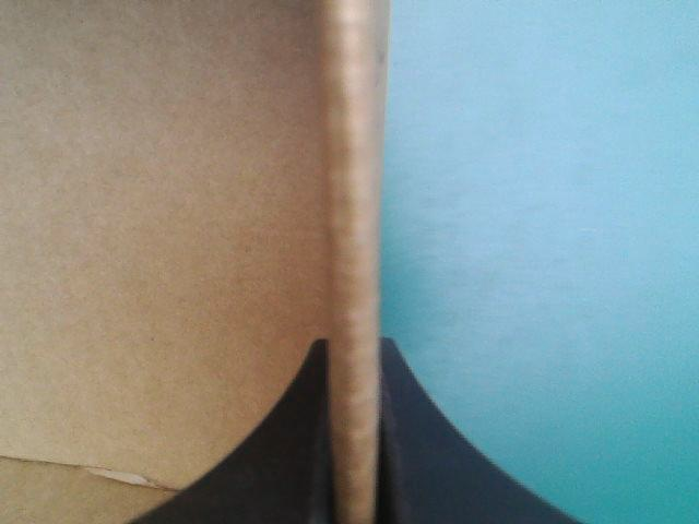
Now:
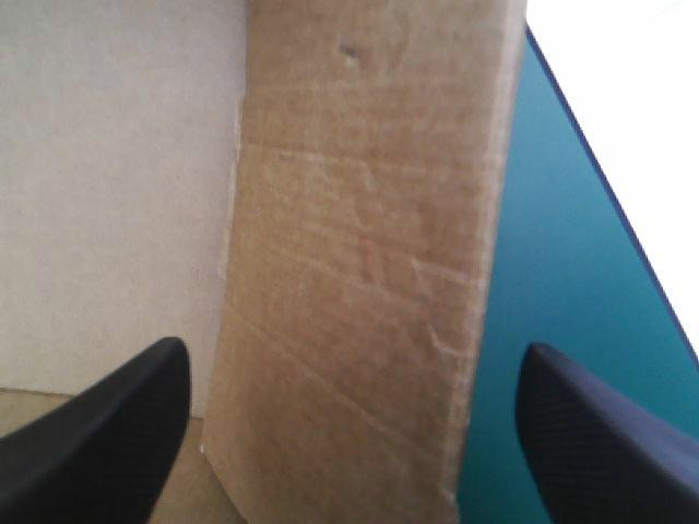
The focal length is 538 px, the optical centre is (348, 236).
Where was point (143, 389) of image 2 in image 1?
on the gripper
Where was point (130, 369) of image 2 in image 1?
on the gripper
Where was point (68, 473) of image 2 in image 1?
on the gripper
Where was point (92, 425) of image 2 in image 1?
on the gripper
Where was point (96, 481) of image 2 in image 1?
on the gripper
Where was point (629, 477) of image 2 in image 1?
on the gripper
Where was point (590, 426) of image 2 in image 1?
on the gripper
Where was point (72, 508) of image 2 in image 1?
on the gripper
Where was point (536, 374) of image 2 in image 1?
on the gripper
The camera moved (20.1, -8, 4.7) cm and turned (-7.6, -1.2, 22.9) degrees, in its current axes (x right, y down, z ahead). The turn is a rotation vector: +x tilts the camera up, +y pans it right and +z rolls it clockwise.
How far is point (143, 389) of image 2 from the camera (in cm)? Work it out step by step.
Match in image 1: it moves with the camera, so can't triangulate
Depth by eye ≈ 9.8 cm
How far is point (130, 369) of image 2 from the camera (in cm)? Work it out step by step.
Match in image 1: it moves with the camera, so can't triangulate
Depth by eye ≈ 10.1 cm
